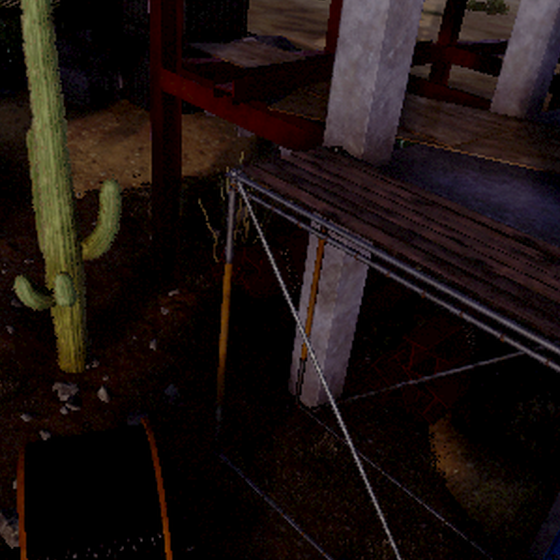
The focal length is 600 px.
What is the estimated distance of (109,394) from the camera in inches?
344

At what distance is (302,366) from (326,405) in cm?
66

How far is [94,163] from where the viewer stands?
15.5 metres

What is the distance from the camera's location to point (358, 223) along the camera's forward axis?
5195mm

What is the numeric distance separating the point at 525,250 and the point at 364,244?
57.1 inches

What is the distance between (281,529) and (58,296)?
404 cm

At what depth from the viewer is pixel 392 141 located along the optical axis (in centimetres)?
715

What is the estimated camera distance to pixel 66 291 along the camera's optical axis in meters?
7.79

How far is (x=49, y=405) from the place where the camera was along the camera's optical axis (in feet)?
28.1

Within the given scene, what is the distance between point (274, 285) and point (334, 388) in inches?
98.0

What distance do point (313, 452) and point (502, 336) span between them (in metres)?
4.61

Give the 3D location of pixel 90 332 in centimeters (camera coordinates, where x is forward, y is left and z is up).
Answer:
(995, 306, -88)

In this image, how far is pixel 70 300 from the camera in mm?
7925

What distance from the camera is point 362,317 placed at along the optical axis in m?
10.9

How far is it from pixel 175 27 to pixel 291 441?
6.46 metres

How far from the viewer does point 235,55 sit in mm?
10520

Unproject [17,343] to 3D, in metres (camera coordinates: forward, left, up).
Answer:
(9.37, 3.99, -1.00)

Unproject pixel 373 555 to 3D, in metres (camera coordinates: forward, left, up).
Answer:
(6.89, -1.11, -3.25)
